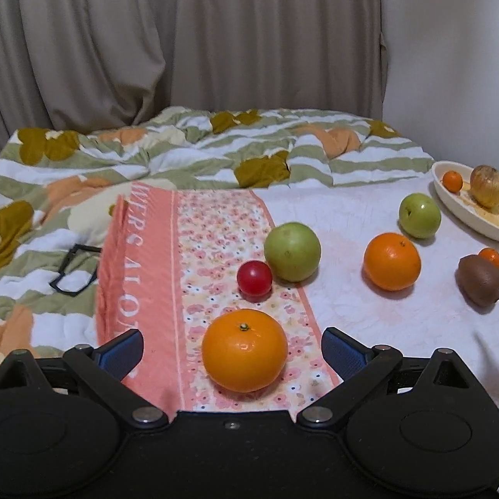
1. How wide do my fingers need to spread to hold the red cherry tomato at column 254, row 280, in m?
0.031m
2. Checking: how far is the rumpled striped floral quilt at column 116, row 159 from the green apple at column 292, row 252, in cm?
79.8cm
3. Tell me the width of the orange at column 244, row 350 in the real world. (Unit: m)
0.058m
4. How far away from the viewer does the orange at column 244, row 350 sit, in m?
0.174m
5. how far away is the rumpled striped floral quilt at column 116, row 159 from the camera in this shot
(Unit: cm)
83.3cm
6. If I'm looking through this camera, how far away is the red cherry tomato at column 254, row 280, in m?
0.245m
